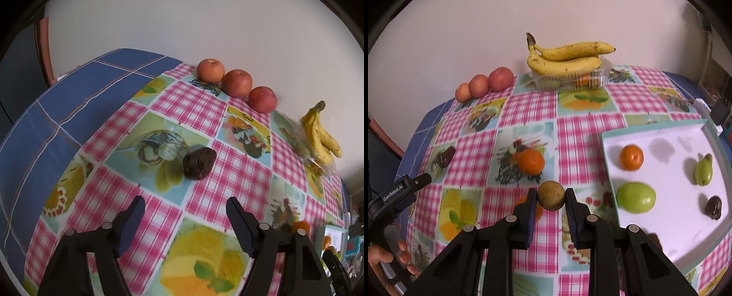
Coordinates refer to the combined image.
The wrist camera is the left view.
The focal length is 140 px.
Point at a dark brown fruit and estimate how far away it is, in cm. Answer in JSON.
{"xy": [198, 163], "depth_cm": 16.5}
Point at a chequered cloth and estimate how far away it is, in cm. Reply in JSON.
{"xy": [205, 107], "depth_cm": 25.8}
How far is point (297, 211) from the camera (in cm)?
19.7
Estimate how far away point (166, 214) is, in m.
0.16
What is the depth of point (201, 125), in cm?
23.4
